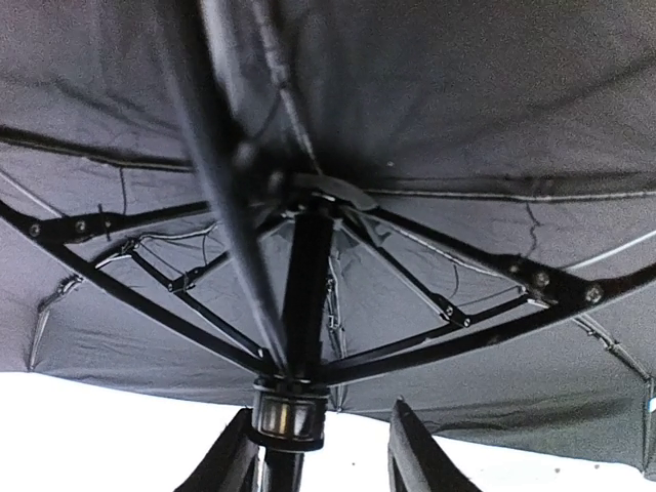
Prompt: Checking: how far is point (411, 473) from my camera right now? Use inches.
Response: about 2.7 in

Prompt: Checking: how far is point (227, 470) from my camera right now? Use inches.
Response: about 2.4 in

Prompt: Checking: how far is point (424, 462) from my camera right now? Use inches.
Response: about 2.5 in

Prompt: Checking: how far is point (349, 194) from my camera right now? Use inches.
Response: about 3.2 in

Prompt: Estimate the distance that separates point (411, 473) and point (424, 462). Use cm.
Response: about 0.8 cm

